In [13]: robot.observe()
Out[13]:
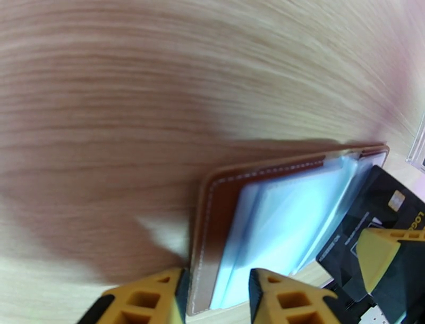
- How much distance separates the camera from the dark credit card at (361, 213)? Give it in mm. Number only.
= 124
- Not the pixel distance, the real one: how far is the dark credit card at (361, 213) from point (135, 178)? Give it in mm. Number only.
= 141
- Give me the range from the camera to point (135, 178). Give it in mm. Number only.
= 62
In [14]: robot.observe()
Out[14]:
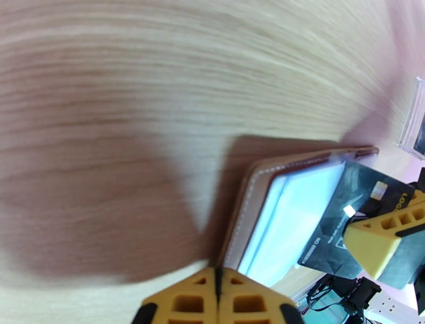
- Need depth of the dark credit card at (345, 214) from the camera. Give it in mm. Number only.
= 119
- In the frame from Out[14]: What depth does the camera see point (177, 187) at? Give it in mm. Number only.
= 69
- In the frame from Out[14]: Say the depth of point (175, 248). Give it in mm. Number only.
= 84
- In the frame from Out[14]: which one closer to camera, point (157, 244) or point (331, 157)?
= point (157, 244)
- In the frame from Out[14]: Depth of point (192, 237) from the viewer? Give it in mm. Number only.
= 85
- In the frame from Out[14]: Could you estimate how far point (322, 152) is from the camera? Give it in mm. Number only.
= 98
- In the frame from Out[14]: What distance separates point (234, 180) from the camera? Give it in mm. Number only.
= 81
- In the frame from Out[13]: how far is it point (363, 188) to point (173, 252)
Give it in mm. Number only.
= 128
